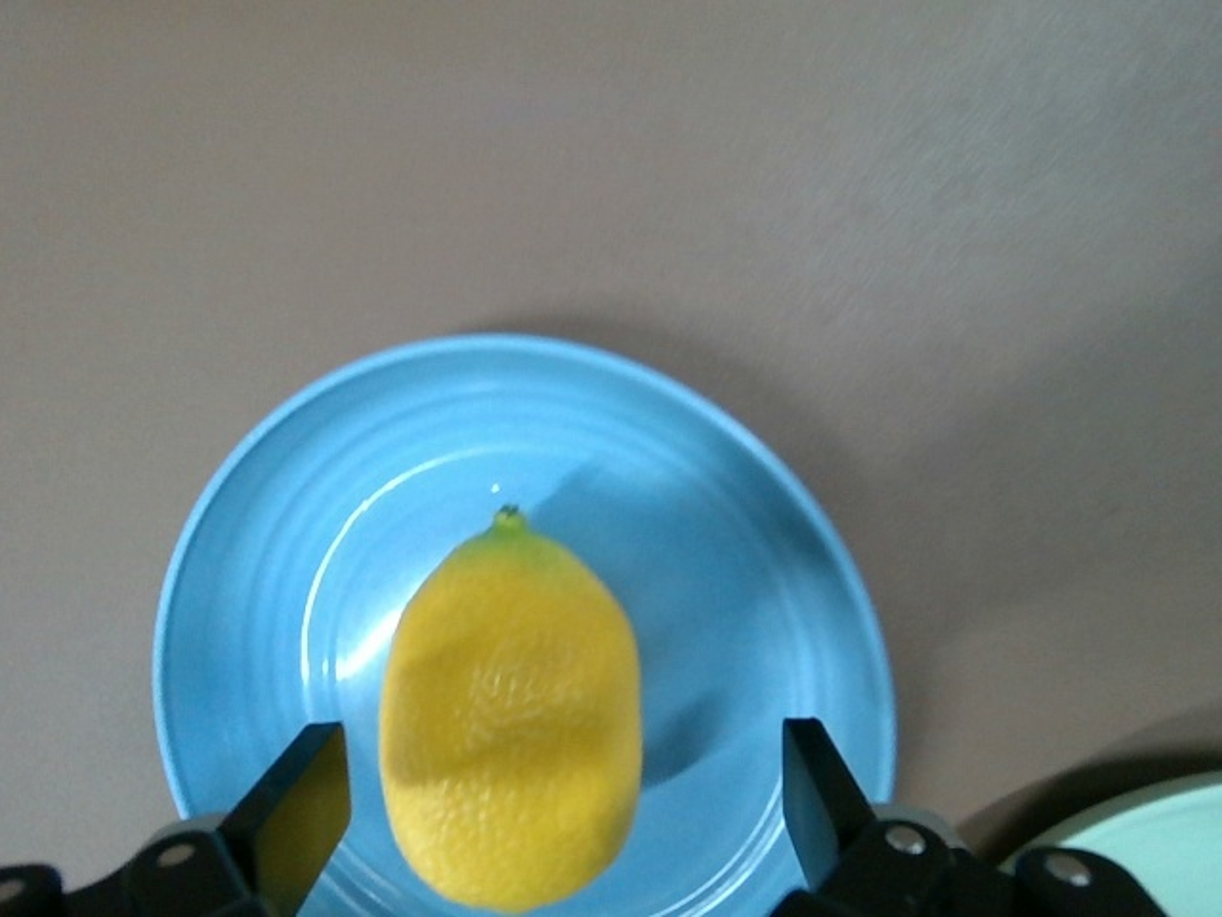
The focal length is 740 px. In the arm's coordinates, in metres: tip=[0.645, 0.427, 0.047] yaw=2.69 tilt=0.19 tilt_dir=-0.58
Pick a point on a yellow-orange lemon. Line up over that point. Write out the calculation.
Yellow-orange lemon: pixel (510, 715)
Spot straight below the gripper: (567, 730)
Error right in the picture ≈ -0.006 m
Error up in the picture ≈ 0.013 m
Picture right, in the arm's axes = (cos(yaw), sin(yaw)) = (cos(2.69), sin(2.69)) = (-0.900, 0.436)
Picture up, in the arm's axes = (-sin(yaw), cos(yaw)) = (-0.436, -0.900)
Move = error right × picture right + error up × picture up = -0.006 × (-0.900, 0.436) + 0.013 × (-0.436, -0.900) = (0.000, -0.014) m
New position = tip + move = (0.645, 0.427) + (0.000, -0.014) = (0.645, 0.413) m
Distance to move = √(0.000² + (-0.014)²) = 0.014 m
Lined up to begin with (within 0.02 m)? 0.014 < 0.02, so yes
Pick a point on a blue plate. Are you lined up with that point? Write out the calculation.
Blue plate: pixel (766, 612)
Spot straight below the gripper: (567, 730)
Error right in the picture ≈ 0.043 m
Error up in the picture ≈ 0.019 m
Picture right, in the arm's axes = (cos(yaw), sin(yaw)) = (cos(2.69), sin(2.69)) = (-0.900, 0.436)
Picture up, in the arm's axes = (-sin(yaw), cos(yaw)) = (-0.436, -0.900)
Move = error right × picture right + error up × picture up = 0.043 × (-0.900, 0.436) + 0.019 × (-0.436, -0.900) = (-0.047, 0.002) m
New position = tip + move = (0.645, 0.427) + (-0.047, 0.002) = (0.598, 0.429) m
Distance to move = √((-0.047)² + 0.002²) = 0.047 m
Lined up (within 0.02 m)? 0.047 ≥ 0.02, so no
